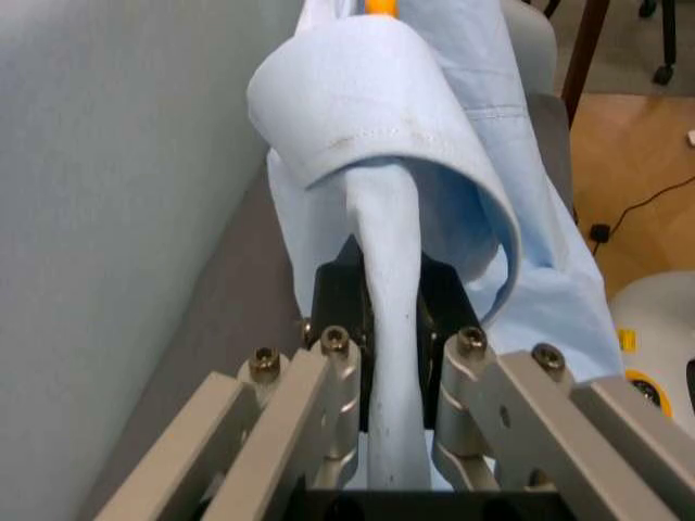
The camera sees the surface at x=106, y=375 at a depth of 502mm.
In this image, the depth of the surface at x=119, y=91 is roughly 471mm.
The camera sees the surface at x=644, y=88 at a depth of 1303mm.
In this photo, of the surface at x=143, y=215 and the surface at x=635, y=46, the one closer to the camera is the surface at x=143, y=215.
From the look of it, the surface at x=158, y=87 is 525mm from the camera.
In camera coordinates, the surface at x=41, y=149 has a depth of 393mm.
